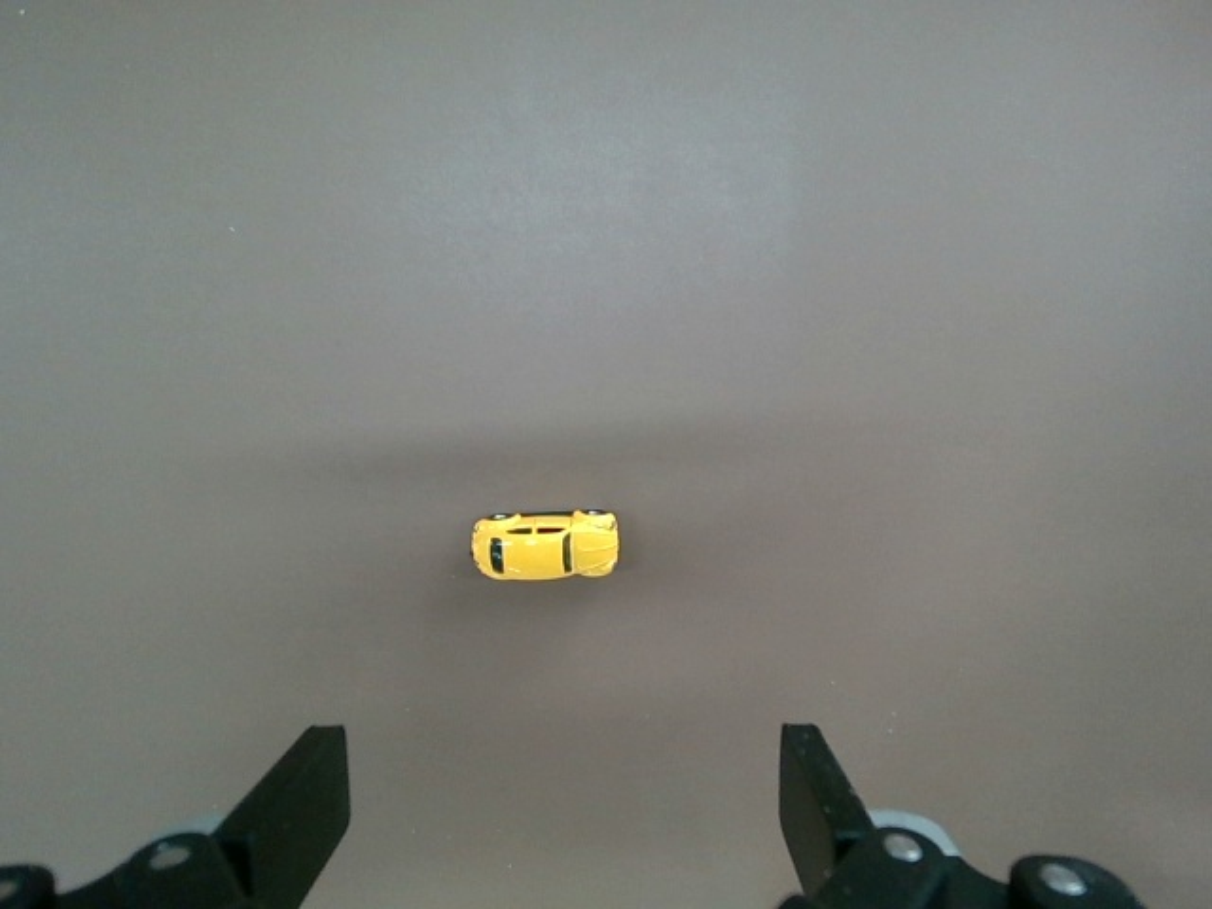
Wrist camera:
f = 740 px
**I need the width of the yellow beetle car.**
1.9 inches.

**What distance is the yellow beetle car from the camera at?**
20.2 inches.

**Longest side of the yellow beetle car — how long?**
4.1 inches.

